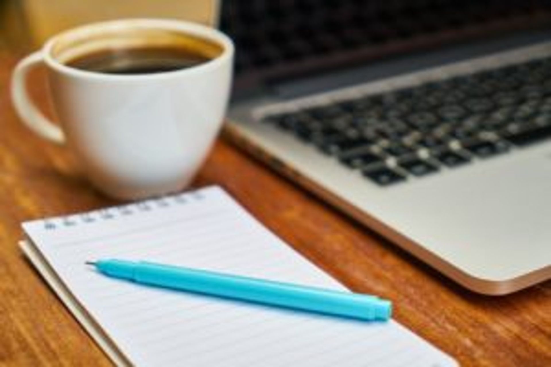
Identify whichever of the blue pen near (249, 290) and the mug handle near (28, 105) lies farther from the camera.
the mug handle
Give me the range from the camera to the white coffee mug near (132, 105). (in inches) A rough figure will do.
23 inches
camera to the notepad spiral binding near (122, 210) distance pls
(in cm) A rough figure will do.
59 centimeters
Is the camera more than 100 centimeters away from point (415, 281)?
no
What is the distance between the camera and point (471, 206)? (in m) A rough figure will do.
0.58 meters
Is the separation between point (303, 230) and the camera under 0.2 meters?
no
